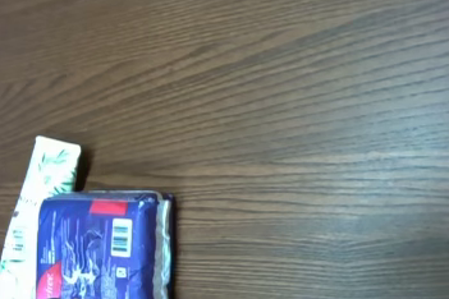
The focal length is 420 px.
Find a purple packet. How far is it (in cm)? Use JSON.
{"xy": [105, 229], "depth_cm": 37.3}
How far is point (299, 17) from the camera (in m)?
0.380
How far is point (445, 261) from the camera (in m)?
0.330
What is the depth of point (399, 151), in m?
0.345
